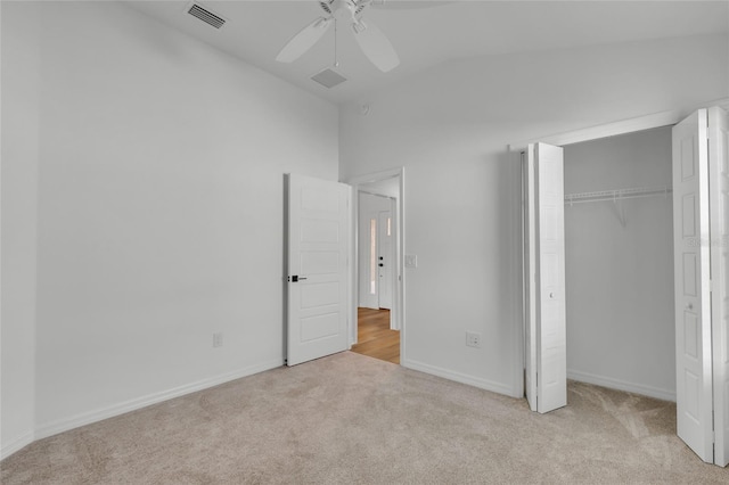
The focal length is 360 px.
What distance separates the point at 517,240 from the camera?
291 cm

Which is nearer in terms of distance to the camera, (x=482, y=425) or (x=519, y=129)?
(x=482, y=425)

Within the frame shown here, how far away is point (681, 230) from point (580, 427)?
1.41m

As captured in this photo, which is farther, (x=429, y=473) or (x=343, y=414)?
(x=343, y=414)

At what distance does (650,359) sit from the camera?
9.54ft

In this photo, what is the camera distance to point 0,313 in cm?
207

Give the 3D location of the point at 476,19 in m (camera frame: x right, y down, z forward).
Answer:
(0.83, -1.65, 2.64)

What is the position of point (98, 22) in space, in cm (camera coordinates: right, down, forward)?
(-190, -158, 255)

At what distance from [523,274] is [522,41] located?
6.03 feet

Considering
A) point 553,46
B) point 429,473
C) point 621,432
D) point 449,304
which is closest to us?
point 429,473

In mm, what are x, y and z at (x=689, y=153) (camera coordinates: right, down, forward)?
(1923, -529, 2107)

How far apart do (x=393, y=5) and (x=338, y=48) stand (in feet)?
4.72

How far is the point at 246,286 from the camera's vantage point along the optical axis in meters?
3.42

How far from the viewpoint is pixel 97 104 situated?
254 cm

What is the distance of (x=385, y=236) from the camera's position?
7.11 meters

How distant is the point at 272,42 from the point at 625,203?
3322mm

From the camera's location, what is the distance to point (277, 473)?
1912 millimetres

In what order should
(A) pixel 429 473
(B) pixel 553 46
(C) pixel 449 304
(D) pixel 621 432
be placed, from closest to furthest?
1. (A) pixel 429 473
2. (D) pixel 621 432
3. (B) pixel 553 46
4. (C) pixel 449 304

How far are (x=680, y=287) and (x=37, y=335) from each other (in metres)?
4.05

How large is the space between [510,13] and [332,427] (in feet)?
10.2

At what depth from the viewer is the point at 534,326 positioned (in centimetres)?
268

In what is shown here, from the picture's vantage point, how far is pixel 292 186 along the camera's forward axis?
3.70m
